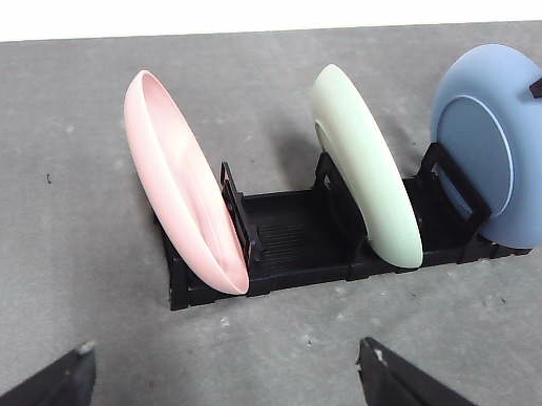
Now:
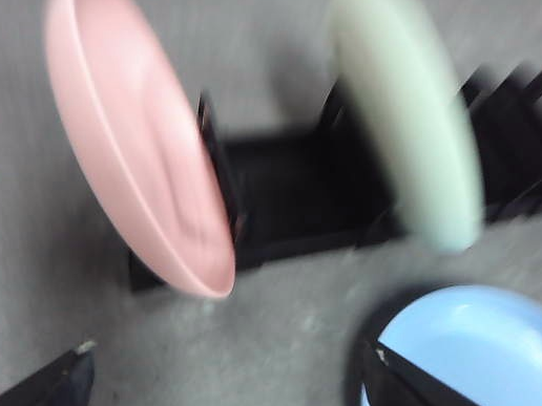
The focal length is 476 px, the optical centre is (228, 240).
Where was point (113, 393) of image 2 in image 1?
[150, 383]
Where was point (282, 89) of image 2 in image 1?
[285, 169]
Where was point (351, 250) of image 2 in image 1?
[340, 284]
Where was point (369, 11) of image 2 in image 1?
[326, 103]
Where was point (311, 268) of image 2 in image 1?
[307, 297]
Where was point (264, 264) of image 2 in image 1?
[270, 293]
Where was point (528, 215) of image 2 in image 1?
[491, 262]
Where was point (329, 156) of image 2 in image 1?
[321, 215]
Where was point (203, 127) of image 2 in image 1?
[224, 190]
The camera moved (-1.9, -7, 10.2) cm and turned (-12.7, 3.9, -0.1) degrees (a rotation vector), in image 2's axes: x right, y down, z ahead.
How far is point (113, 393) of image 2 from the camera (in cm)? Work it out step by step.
Same point in image 1: (150, 383)
Lens distortion: small
Corrected for the turn = (150, 383) rotated by (12.7, -3.9, 0.1) degrees = (120, 274)
Shift in y = 274 - 393 = -119 px
Pixels from centre = 274 - 240 = 34 px
Depth = (focal length · move down - pixels from centre · move ahead) / shift = (476 · (-7) - 34 · 10.2) / (-119) = (-3332 - 346.8) / (-119) = -3678.8 / (-119) = 30.9 cm
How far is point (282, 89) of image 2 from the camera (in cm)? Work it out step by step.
Same point in image 1: (285, 169)
Lens distortion: small
Corrected for the turn = (285, 169) rotated by (12.7, -3.9, 0.1) degrees = (255, 56)
Shift in y = 56 - 89 = -33 px
Pixels from centre = 56 - 240 = -184 px
Depth = (focal length · move down - pixels from centre · move ahead) / shift = (476 · (-7) - (-184) · 10.2) / (-33) = (-3332 - (-1876.8)) / (-33) = -1455.2 / (-33) = 44.1 cm
